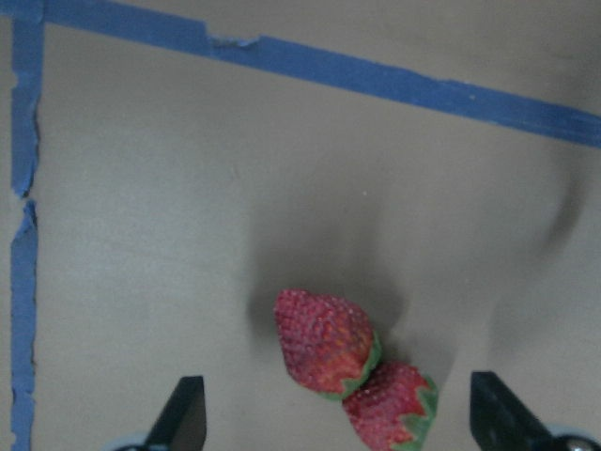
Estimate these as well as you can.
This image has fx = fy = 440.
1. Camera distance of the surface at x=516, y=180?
143 mm
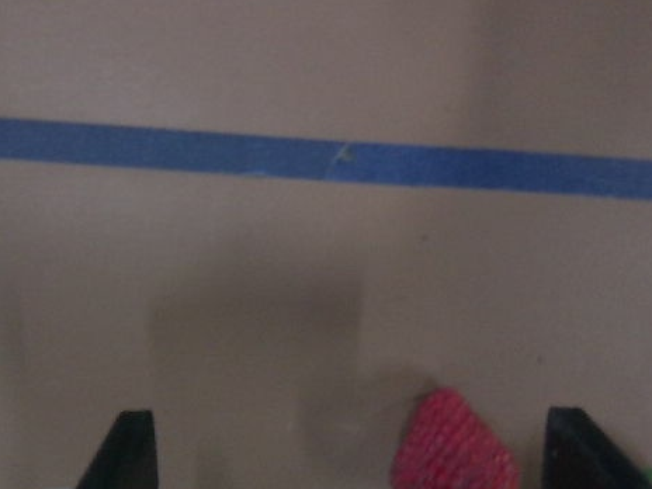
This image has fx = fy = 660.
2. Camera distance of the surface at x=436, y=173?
162 mm
